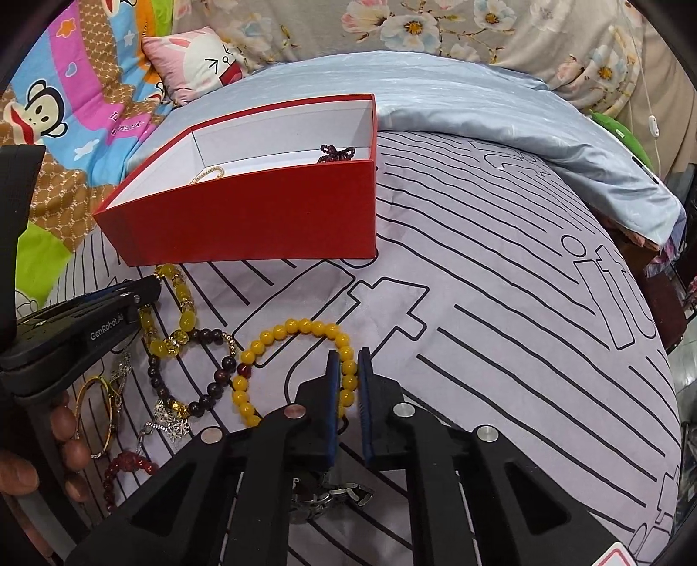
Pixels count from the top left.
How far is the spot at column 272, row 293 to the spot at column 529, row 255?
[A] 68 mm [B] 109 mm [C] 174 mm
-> C
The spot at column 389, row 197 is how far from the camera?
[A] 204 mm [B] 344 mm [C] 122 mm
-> A
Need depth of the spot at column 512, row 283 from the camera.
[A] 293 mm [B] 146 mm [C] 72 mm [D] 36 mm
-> B
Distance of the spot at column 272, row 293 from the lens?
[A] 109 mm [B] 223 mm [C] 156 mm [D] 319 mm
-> C
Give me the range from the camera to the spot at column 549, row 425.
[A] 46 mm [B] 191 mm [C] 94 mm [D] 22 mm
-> C
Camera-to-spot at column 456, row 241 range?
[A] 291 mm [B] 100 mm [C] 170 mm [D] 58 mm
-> C
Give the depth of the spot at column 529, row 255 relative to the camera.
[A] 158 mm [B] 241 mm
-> A
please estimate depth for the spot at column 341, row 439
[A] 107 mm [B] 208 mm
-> A
